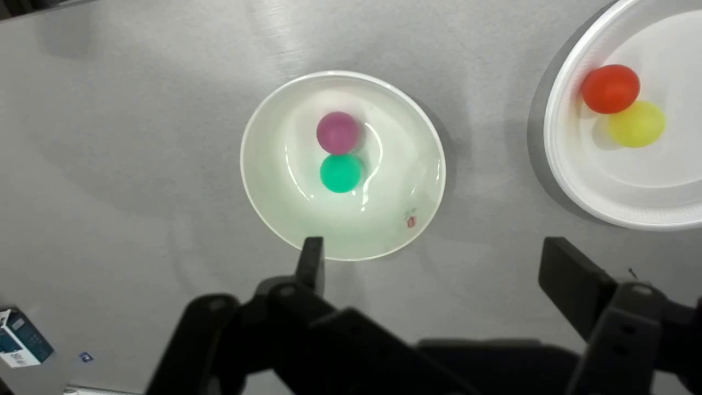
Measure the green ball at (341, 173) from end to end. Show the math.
True size ≈ 3.8 cm
Edges: (320, 173), (361, 173)
Size in the image = 361 - 320 = 41 px
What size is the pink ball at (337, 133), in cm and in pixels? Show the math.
True size ≈ 3.9 cm
Edges: (335, 154), (340, 112)
Size in the image = sqrt((340 - 335)^2 + (154 - 112)^2) = 42 px
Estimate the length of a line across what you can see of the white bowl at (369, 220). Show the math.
True size ≈ 17.5 cm
Edges: (241, 165), (445, 165)
Size in the image = 445 - 241 = 204 px
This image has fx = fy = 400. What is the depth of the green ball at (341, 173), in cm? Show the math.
Depth = focal length * true size / size in the image = 400 * 3.8 / 41 = 37.1 cm
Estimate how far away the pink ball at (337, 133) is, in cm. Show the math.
Depth = focal length * true size / size in the image = 400 * 3.9 / 42 = 37.1 cm
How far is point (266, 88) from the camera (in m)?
0.395
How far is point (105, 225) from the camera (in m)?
0.502
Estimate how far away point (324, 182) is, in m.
0.378
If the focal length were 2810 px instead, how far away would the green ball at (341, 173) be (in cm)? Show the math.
Depth = focal length * true size / size in the image = 2810 * 3.8 / 41 = 260.4 cm
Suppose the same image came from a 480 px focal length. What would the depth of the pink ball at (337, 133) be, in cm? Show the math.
Depth = focal length * true size / size in the image = 480 * 3.9 / 42 = 44.6 cm
